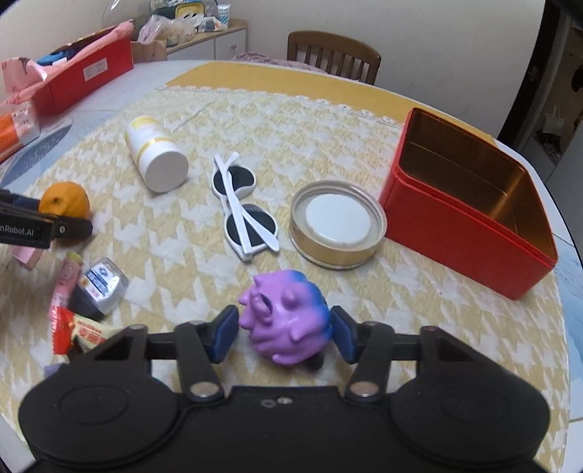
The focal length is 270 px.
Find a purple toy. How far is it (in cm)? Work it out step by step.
Pixel: (286, 314)
Opposite edges: (260, 275), (309, 357)
Size in pixels = √((309 - 260)² + (357 - 275)²) = 96 px
Actual size ≈ 4.7 cm
Distance from the camera = focal length × actual size / size in pixels = 270 × 4.7 / 96 = 13.2 cm
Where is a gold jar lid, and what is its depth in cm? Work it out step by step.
Pixel: (337, 222)
Opposite edges: (290, 220), (386, 229)
Size in pixels = √((386 - 290)² + (229 - 220)²) = 96 px
Actual size ≈ 7.5 cm
Distance from the camera = focal length × actual size / size in pixels = 270 × 7.5 / 96 = 21.1 cm
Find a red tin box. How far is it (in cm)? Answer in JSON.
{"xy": [438, 170], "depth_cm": 30.5}
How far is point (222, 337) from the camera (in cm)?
10.6
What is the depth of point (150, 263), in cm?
19.5
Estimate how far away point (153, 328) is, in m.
0.164
